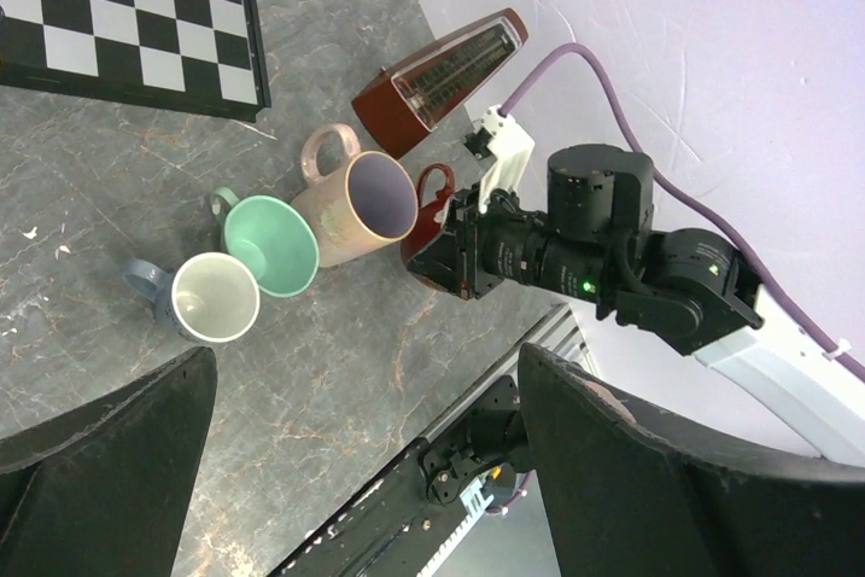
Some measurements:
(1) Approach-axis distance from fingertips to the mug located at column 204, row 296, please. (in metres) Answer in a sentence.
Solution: The approach depth from the fingertips to the mug located at column 204, row 296 is about 0.190 m.
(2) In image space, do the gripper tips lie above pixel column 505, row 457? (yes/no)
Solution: Yes.
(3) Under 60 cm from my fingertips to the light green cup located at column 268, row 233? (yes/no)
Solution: Yes
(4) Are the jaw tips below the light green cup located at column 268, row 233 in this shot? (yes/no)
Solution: Yes.
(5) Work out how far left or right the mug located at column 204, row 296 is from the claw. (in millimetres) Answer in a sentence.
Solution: Centering the tool tip on the mug located at column 204, row 296 calls for a sideways translation of 135 mm left.
